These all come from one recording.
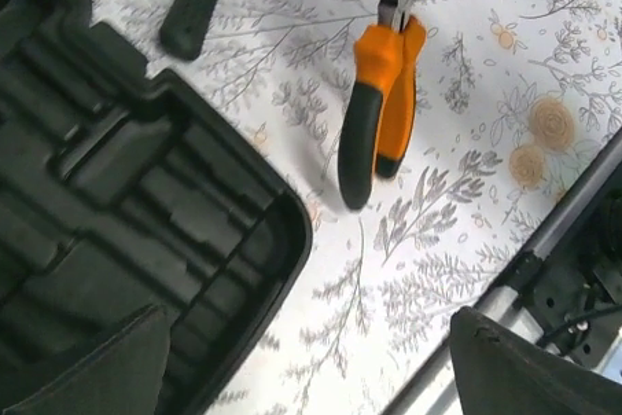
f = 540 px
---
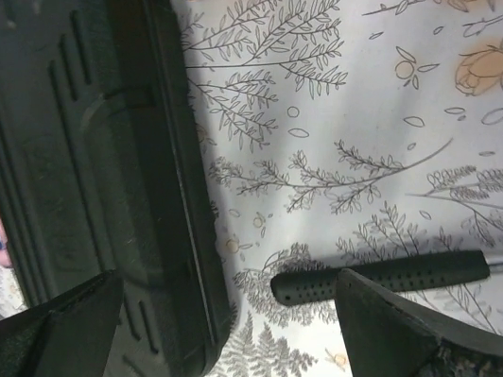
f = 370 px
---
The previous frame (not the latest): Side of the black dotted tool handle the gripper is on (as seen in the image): right
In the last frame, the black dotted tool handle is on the right.
